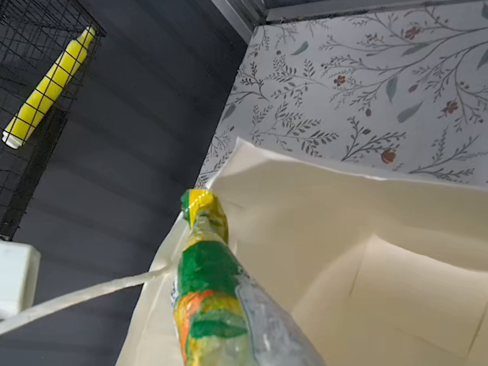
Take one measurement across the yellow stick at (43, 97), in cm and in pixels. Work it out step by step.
True span ~ 11.9 cm
Endpoints: (7, 145), (94, 30)
Apparent span = sqrt((94 - 7)**2 + (145 - 30)**2) = 144 px
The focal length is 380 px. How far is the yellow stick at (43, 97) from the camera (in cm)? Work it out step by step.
Depth = focal length * true span / apparent span = 380 * 11.9 / 144 = 31.4 cm
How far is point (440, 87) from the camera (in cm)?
41.2
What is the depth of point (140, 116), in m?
0.554
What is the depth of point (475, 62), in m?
0.397
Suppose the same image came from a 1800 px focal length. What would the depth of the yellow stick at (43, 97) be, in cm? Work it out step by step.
Depth = focal length * true span / apparent span = 1800 * 11.9 / 144 = 148.8 cm
